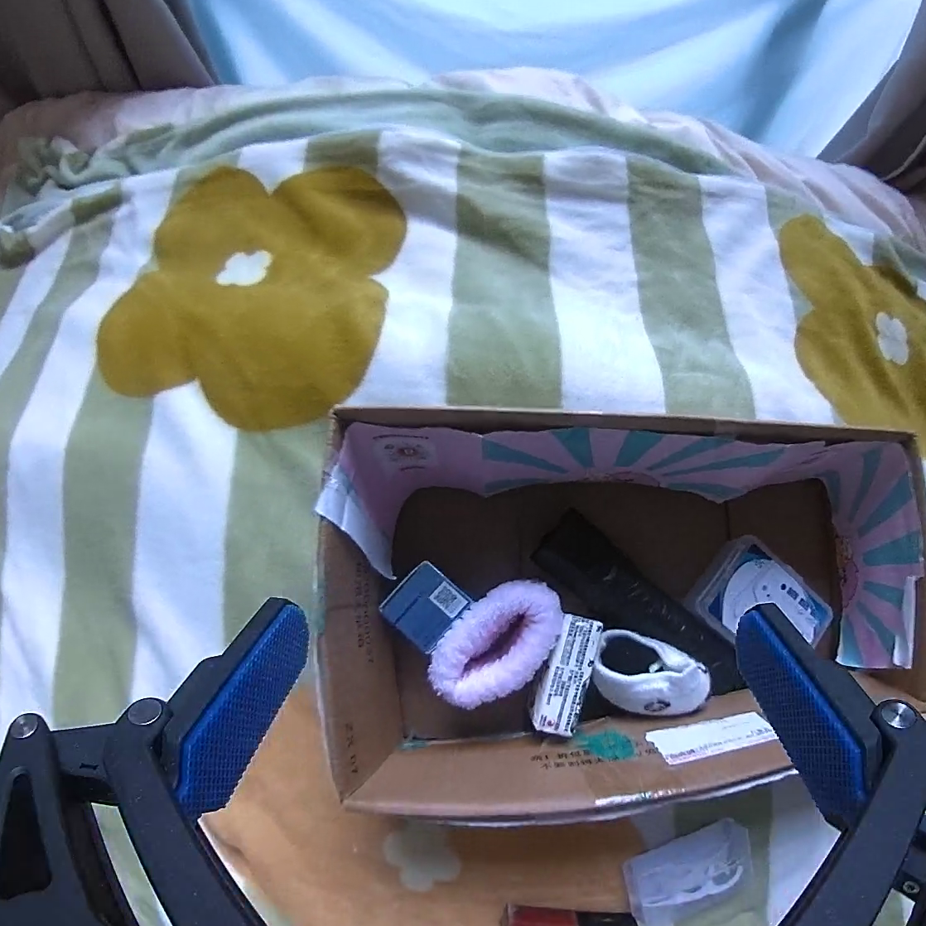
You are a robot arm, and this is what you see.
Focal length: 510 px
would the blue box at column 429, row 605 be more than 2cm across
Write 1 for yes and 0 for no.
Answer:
1
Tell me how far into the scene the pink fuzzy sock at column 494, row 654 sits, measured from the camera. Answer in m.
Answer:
0.225m
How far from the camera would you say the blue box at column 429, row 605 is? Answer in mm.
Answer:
231mm
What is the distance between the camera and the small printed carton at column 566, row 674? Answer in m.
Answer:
0.224m
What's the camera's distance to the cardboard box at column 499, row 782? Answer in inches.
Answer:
7.2in
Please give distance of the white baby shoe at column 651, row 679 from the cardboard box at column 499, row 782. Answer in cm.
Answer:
8.7cm
